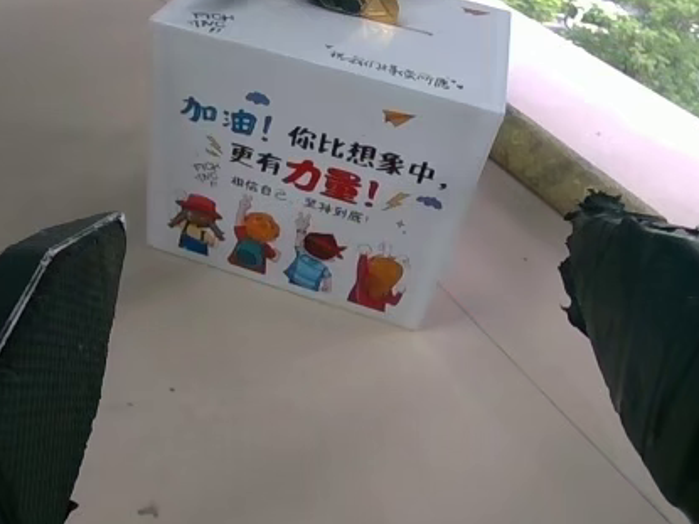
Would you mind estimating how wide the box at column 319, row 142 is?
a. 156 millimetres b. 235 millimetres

a

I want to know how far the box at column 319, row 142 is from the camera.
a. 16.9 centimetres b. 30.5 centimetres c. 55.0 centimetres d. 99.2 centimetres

b

